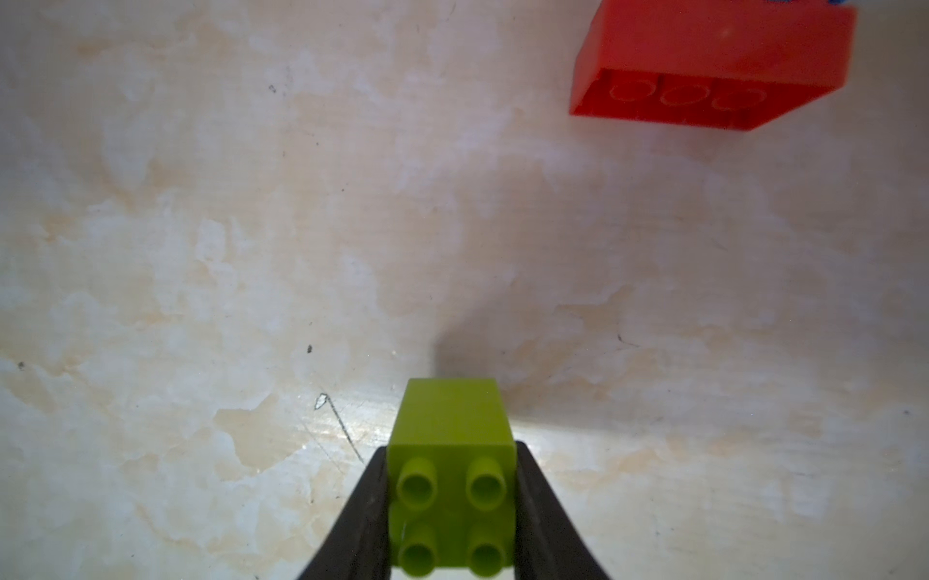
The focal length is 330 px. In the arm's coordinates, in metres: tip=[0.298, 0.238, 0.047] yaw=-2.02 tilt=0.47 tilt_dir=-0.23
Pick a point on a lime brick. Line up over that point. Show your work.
Lime brick: at (453, 427)
Going straight down, the gripper lands at: (454, 464)
Error right in the picture ≈ 0.000 m
Error up in the picture ≈ 0.013 m
Picture right, in the arm's axes = (cos(yaw), sin(yaw)) = (cos(-2.02), sin(-2.02)) = (-0.434, -0.901)
Picture up, in the arm's axes = (-sin(yaw), cos(yaw)) = (0.901, -0.434)
Move = error right * picture right + error up * picture up = 0.000 * (-0.434, -0.901) + 0.013 * (0.901, -0.434) = (0.012, -0.006) m
Target = tip + move = (0.298, 0.238) + (0.012, -0.006) = (0.310, 0.232) m
Distance to move = sqrt(0.012^2 + (-0.006)^2) = 0.013 m
Lined up before moving (within 0.02 m)? 0.013 < 0.02, so yes
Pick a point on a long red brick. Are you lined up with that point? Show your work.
Long red brick: at (714, 55)
Going straight down, the gripper lands at: (454, 464)
Error right in the picture ≈ 0.073 m
Error up in the picture ≈ 0.109 m
Picture right, in the arm's axes = (cos(yaw), sin(yaw)) = (cos(-2.02), sin(-2.02)) = (-0.434, -0.901)
Picture up, in the arm's axes = (-sin(yaw), cos(yaw)) = (0.901, -0.434)
Move = error right * picture right + error up * picture up = 0.073 * (-0.434, -0.901) + 0.109 * (0.901, -0.434) = (0.067, -0.113) m
Target = tip + move = (0.298, 0.238) + (0.067, -0.113) = (0.365, 0.125) m
Distance to move = sqrt(0.067^2 + (-0.113)^2) = 0.131 m
Lined up (within 0.02 m)? 0.131 >= 0.02, so no
